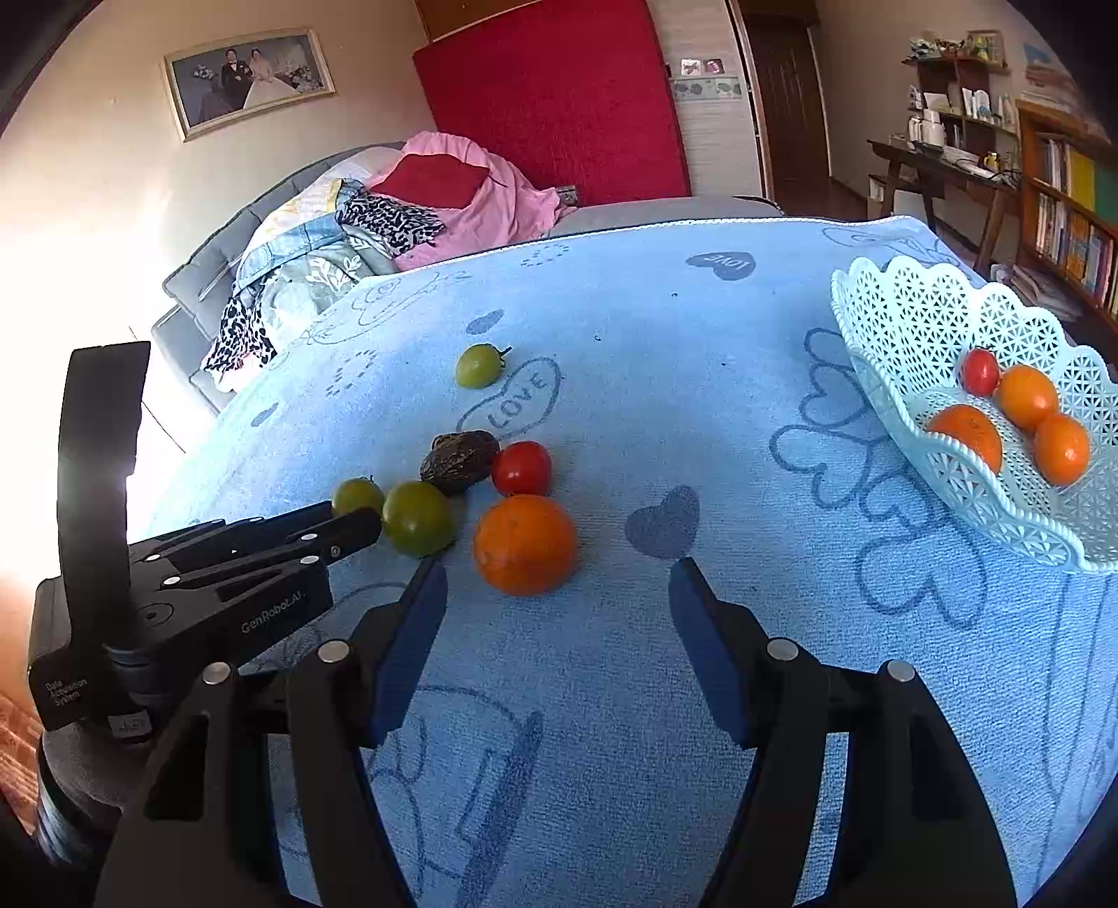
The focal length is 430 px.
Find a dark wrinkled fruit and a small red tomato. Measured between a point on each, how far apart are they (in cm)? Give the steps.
Dark wrinkled fruit: pixel (460, 458), depth ≈ 19.0 cm
Small red tomato: pixel (522, 468), depth ≈ 18.7 cm
Gap across the image ≈ 2.8 cm
Depth gap = 19.0 − 18.7 = 0.3 cm
Total distance = √(gap across the image² + depth gap²) = √(2.8² + 0.3²) = 2.8 cm
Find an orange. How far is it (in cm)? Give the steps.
Position in the image: (525, 540)
Edges: (473, 545), (576, 545)
Size in the image = 576 − 473 = 103 px
Real size ≈ 3.8 cm
Distance = focal length × real size / size in the image = 430 × 3.8 / 103 = 15.9 cm
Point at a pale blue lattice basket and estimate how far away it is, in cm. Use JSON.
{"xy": [910, 323], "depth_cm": 17.5}
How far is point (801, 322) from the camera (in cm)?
24.0
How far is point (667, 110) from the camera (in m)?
2.023
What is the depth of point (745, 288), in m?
0.287
